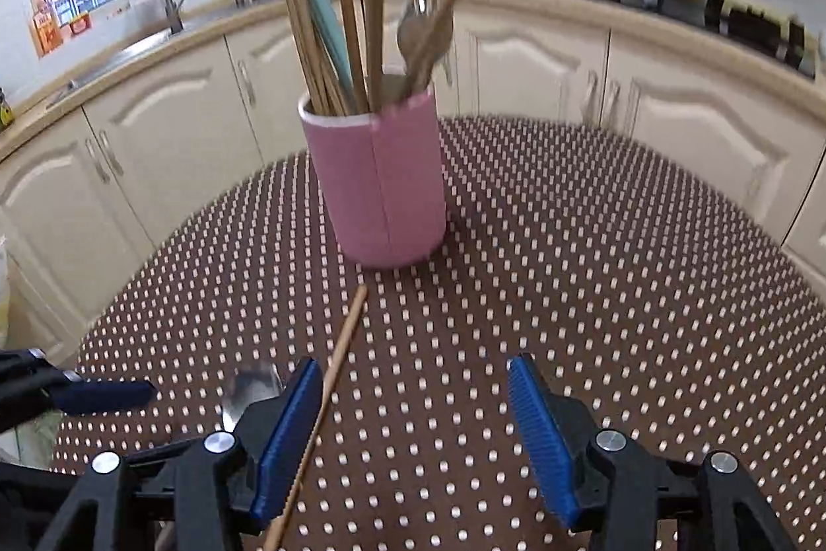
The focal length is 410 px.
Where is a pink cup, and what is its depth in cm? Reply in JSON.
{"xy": [378, 166], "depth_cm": 21.3}
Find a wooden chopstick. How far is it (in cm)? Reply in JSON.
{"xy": [359, 297], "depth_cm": 24.8}
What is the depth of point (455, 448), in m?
0.179
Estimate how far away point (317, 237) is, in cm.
30.0
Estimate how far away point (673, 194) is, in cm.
29.6
